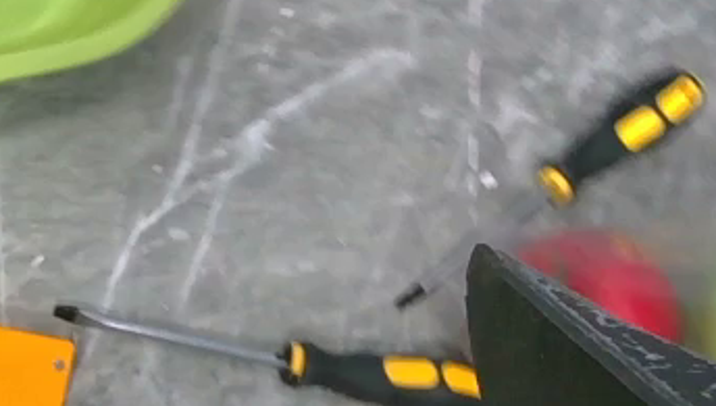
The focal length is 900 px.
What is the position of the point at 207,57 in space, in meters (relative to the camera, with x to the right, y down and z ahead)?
(-0.067, -0.064, 0.387)

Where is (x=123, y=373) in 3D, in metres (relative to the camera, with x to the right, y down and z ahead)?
(-0.096, 0.069, 0.360)

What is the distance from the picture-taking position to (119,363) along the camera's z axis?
359 mm

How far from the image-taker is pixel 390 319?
41.7cm

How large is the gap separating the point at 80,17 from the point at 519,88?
22.2 cm

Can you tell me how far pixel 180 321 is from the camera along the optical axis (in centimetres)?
37.2

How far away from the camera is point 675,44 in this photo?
1.672 ft

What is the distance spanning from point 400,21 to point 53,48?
7.75 inches

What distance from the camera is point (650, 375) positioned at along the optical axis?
0.096m

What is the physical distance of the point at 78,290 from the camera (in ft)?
1.161

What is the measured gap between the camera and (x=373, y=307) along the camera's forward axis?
413 millimetres

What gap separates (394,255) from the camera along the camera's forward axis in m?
0.420

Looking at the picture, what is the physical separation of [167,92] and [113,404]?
0.131 m

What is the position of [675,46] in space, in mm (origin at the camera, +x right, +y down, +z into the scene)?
(170, -86, 509)

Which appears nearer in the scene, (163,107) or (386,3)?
(163,107)

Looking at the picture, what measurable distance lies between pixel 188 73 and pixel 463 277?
0.528 ft

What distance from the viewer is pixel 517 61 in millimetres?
462

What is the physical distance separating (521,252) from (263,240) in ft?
0.439

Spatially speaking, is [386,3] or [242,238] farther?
[386,3]

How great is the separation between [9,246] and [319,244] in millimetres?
134
